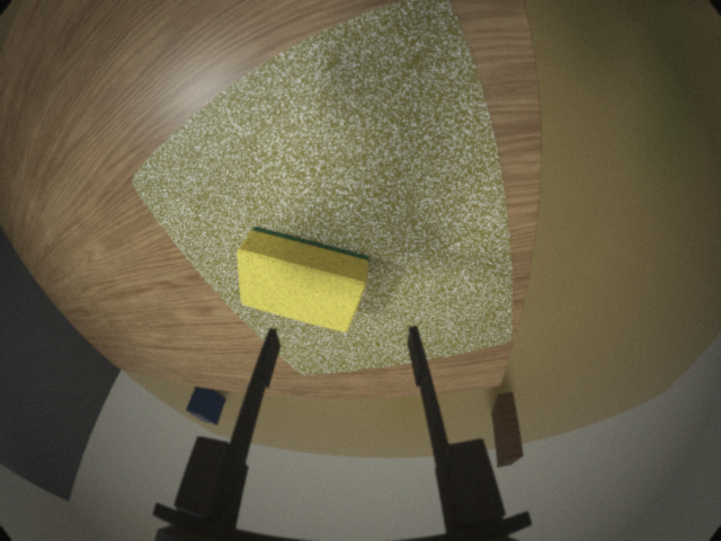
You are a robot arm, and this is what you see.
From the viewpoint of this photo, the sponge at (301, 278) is 22.5 centimetres away.
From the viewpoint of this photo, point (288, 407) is 235.8 centimetres away.
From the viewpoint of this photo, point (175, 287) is 31.8 centimetres away.
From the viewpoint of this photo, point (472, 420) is 228.0 centimetres away.
